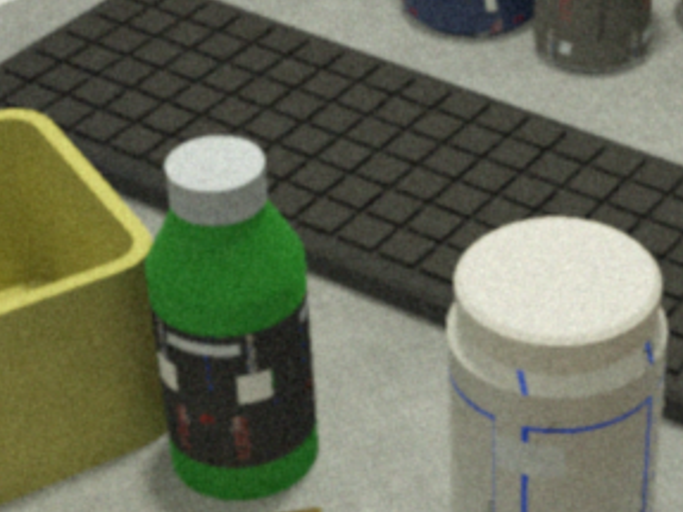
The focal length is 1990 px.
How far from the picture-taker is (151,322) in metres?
0.681

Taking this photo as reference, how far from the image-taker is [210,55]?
882 millimetres

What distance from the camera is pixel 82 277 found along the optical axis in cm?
65.8

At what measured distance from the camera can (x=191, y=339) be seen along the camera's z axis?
641mm

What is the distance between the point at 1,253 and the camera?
0.766 m

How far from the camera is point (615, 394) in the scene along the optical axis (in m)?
0.587
